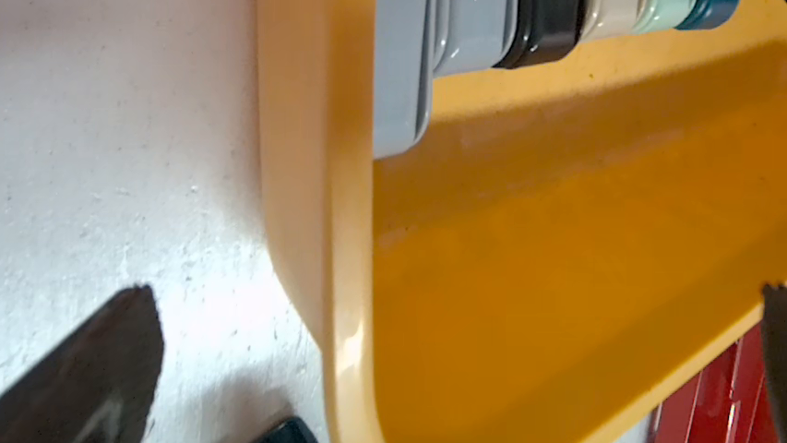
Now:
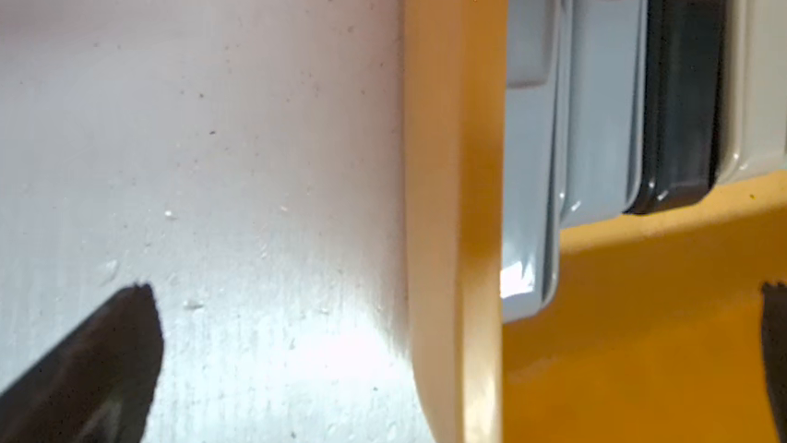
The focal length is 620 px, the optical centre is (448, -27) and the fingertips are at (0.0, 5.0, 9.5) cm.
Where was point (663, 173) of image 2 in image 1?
[536, 26]
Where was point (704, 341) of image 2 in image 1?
[549, 211]
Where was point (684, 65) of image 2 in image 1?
out of view
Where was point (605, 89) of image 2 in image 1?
out of view
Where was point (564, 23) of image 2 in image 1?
out of view
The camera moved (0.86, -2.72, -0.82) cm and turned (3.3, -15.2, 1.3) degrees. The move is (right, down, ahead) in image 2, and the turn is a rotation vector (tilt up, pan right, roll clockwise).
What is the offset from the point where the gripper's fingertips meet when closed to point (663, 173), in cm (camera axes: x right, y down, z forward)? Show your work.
Same point in image 1: (536, 26)
Lens distortion: small, but non-square pixels can throw off triangulation
Depth: about 16.3 cm
Right of the camera: about 5.7 cm
Down from the camera: about 4.9 cm
From the fingertips = (right, down, depth) - fingertips = (5.7, 4.9, 16.3) - (0.0, 5.0, 9.5) = (5.7, -0.1, 6.8) cm
Between the fingers? no
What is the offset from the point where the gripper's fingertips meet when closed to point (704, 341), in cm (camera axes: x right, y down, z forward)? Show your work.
Same point in image 1: (549, 211)
Lens distortion: small, but non-square pixels can throw off triangulation
Depth: about 21.1 cm
Right of the camera: about 8.7 cm
Down from the camera: about 11.8 cm
From the fingertips = (right, down, depth) - fingertips = (8.7, 11.8, 21.1) - (0.0, 5.0, 9.5) = (8.7, 6.8, 11.6) cm
Between the fingers? no
